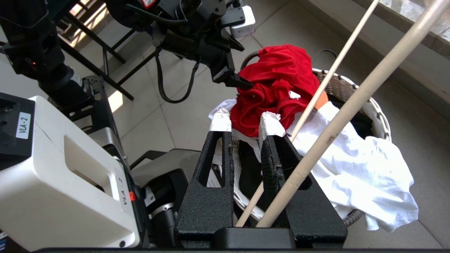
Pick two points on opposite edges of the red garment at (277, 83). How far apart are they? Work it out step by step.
Actual size ≈ 22.9 cm
Edge pixels: (237, 129), (306, 52)
Size in pixels = √((306 − 237)² + (129 − 52)²) = 103 px
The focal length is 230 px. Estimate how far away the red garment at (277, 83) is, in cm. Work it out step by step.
Distance = focal length × actual size ÷ size in pixels = 230 × 22.9 ÷ 103 = 51.1 cm
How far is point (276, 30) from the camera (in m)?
1.05
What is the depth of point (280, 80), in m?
0.46
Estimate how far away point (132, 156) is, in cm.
124.3
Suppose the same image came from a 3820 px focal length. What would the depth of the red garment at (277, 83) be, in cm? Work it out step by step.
Distance = focal length × actual size ÷ size in pixels = 3820 × 22.9 ÷ 103 = 849.3 cm
